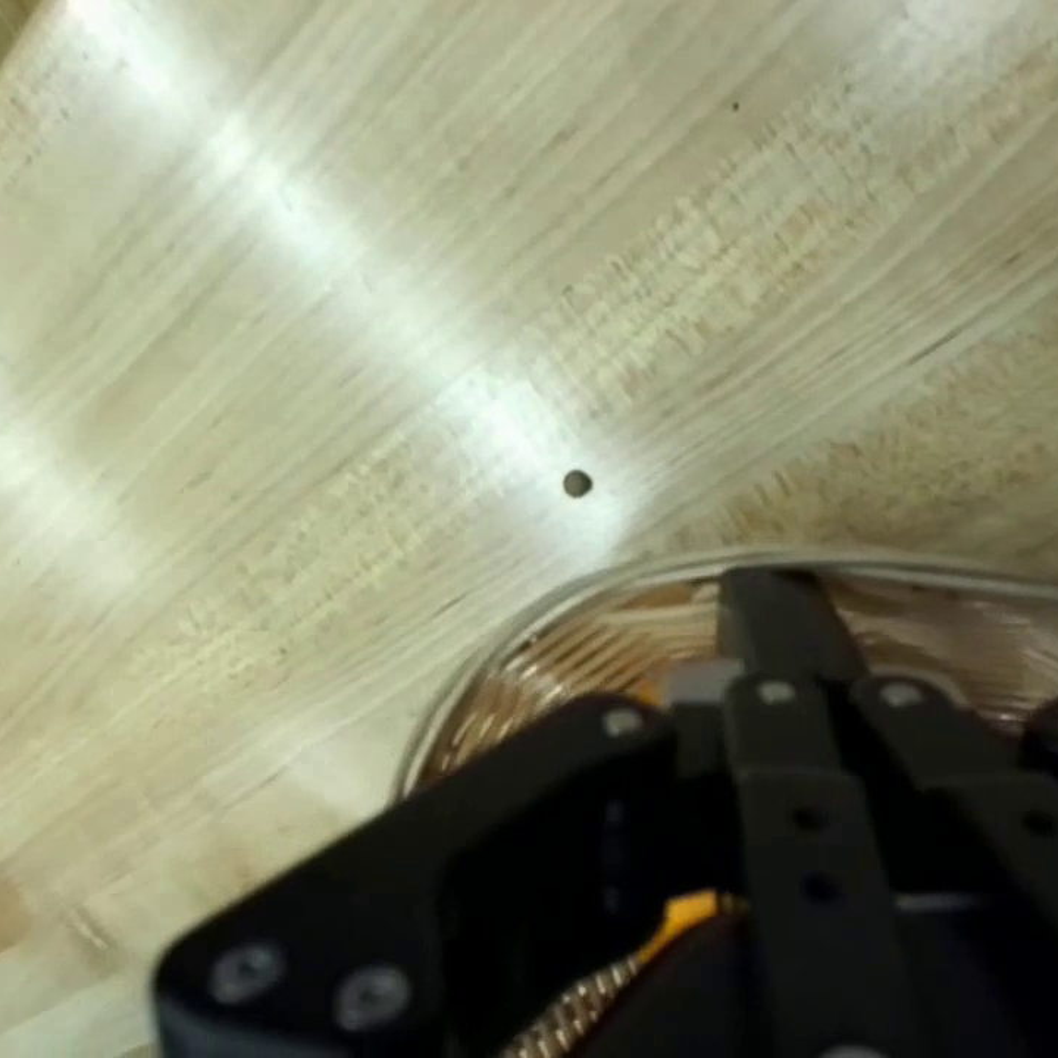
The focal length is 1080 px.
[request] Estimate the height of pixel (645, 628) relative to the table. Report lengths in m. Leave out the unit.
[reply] 0.020
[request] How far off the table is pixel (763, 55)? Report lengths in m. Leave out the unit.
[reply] 0.000
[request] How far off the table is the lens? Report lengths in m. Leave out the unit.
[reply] 0.199
